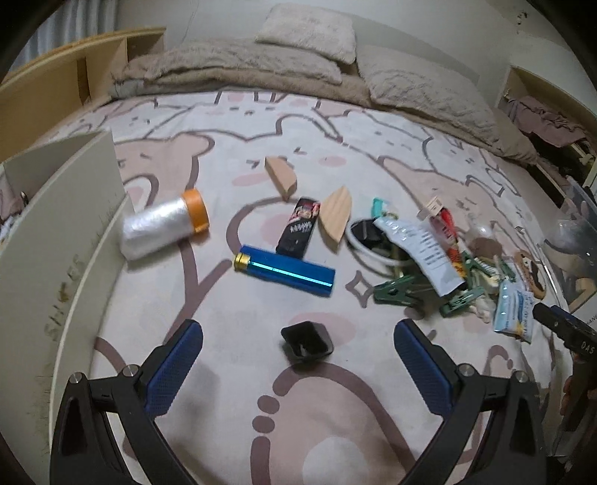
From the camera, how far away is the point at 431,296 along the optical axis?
192 millimetres

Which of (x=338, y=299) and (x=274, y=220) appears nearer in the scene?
(x=338, y=299)

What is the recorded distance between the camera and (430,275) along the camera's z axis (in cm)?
16.5

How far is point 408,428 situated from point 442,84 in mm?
1073

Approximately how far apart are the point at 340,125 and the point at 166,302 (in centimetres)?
46.7

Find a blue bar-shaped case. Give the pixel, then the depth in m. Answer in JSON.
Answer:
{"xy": [287, 271], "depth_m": 0.184}

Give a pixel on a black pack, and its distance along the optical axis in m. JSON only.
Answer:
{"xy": [300, 231], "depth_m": 0.213}

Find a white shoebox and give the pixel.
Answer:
[56, 224]

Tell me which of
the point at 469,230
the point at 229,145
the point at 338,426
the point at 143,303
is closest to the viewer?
the point at 338,426

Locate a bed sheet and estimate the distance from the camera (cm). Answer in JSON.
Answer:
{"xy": [261, 392], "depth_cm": 12.9}

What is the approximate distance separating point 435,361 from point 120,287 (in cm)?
22.8

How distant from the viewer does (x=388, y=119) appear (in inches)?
20.59

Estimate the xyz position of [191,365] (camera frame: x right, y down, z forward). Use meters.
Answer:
(-0.050, 0.052, 0.092)

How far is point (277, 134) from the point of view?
1.219 feet

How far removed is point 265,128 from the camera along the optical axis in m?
0.384

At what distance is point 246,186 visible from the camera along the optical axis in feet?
0.879

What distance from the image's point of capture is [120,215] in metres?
0.160

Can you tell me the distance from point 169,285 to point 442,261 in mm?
241

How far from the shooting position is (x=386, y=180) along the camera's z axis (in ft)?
1.052

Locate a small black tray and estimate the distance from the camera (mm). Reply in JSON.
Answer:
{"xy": [308, 341], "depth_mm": 135}

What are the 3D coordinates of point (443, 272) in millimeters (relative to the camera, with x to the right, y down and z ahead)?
(131, 14, 173)

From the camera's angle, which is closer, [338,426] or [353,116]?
[338,426]
